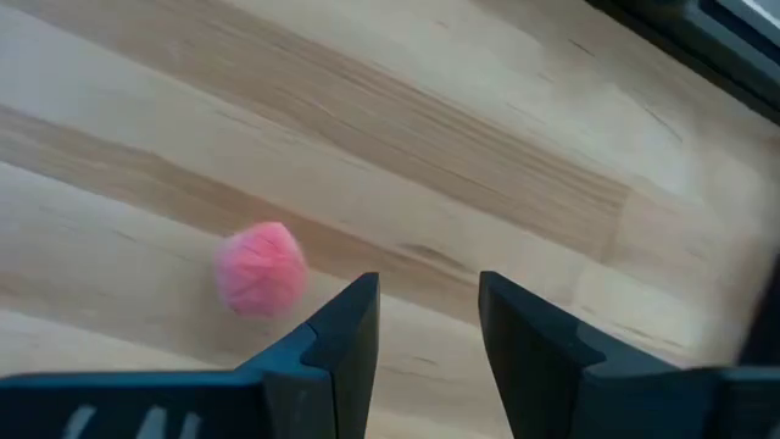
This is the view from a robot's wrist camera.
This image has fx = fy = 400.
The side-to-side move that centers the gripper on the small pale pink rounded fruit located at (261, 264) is 5.0 cm to the left.
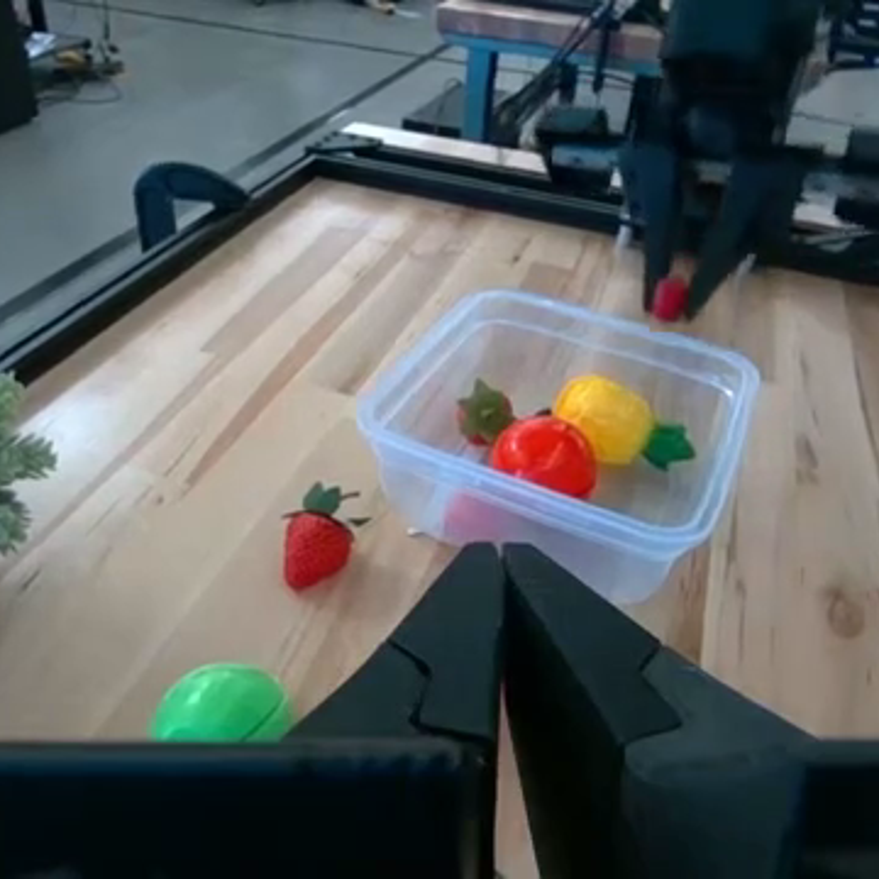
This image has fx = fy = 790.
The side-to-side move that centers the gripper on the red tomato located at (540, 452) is 3.8 cm to the right.
